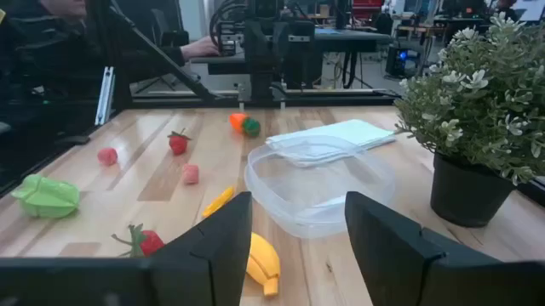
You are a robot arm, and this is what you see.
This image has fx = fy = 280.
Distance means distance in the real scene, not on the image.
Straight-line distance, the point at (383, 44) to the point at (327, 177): 961 mm.
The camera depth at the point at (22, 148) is 519 mm.
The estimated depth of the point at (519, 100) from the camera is 228 mm.
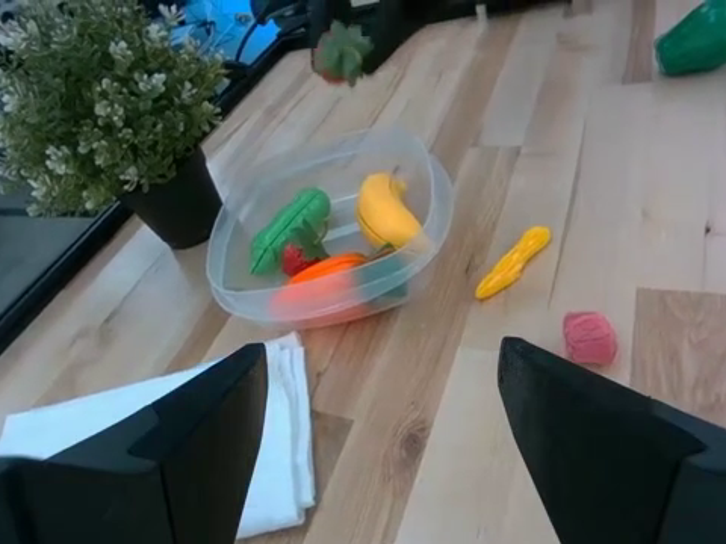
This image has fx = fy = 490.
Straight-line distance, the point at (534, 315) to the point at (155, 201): 315 mm.
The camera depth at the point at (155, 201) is 411 mm.
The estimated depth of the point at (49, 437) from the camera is 336 mm.
